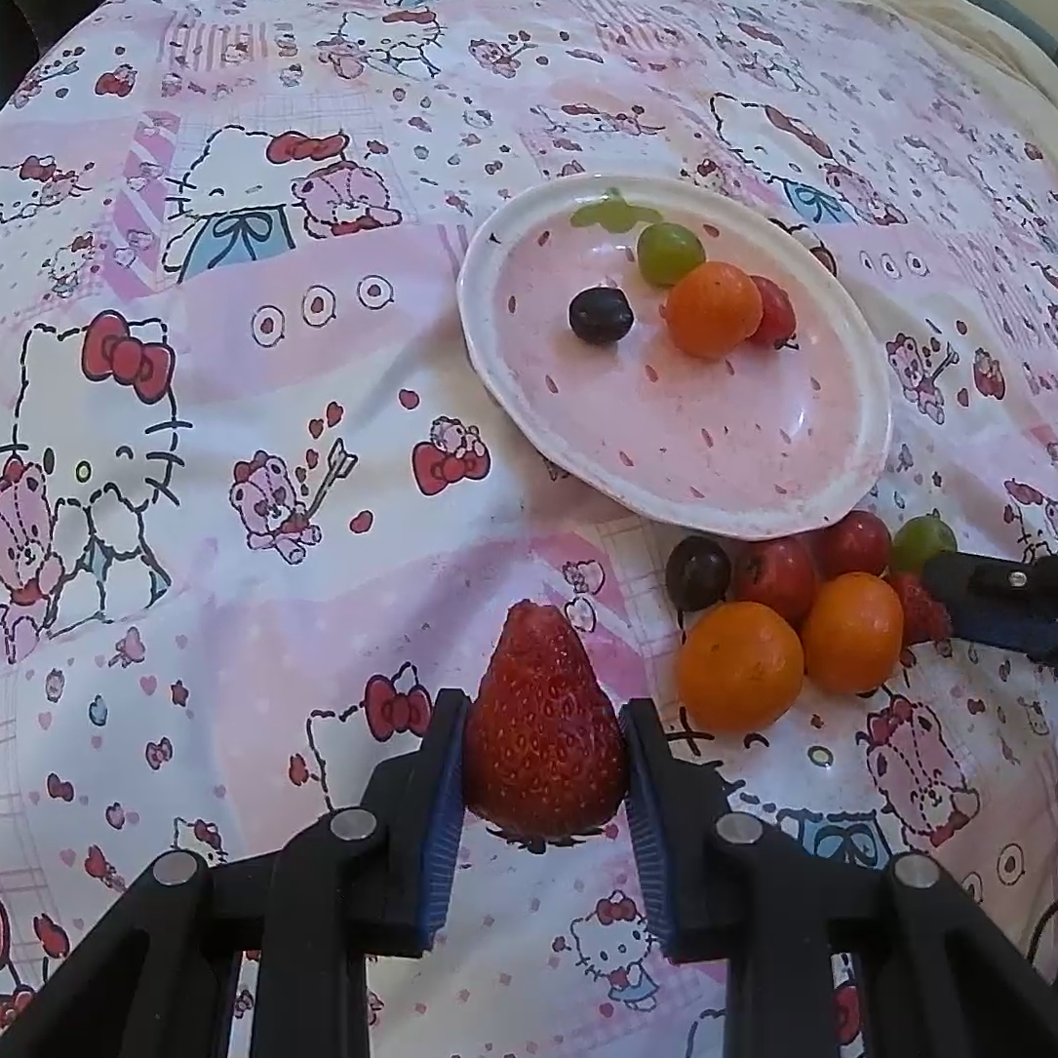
Question: The cloth at pixel (x=248, y=561): which way does the plate at pixel (x=852, y=483) have to move to get there, right or left? Format: JSON
Answer: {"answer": "left"}

Question: Thinking about the strawberry at pixel (x=545, y=728), would the plate at pixel (x=852, y=483) need to go farther away from the camera or closer to the camera to end up in the same spot? Format: JSON
Answer: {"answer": "closer"}

Question: So in this shot, is the cloth at pixel (x=248, y=561) right or left of the strawberry at pixel (x=545, y=728)? Format: JSON
Answer: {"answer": "left"}

Question: Okay, so there's the cloth at pixel (x=248, y=561). Is the strawberry at pixel (x=545, y=728) closer to the camera than that, or farther? Format: JSON
Answer: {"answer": "closer"}

Question: Relative to where the plate at pixel (x=852, y=483) is in the frame, is the strawberry at pixel (x=545, y=728) up or down? Format: JSON
Answer: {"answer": "down"}

Question: Assuming the strawberry at pixel (x=545, y=728) stays put, should the cloth at pixel (x=248, y=561) be carried down or up in the picture to reach it? Format: JSON
Answer: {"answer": "down"}

Question: Is the 6 centimetres opening of the gripper too small for the strawberry at pixel (x=545, y=728)? Format: JSON
Answer: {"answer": false}

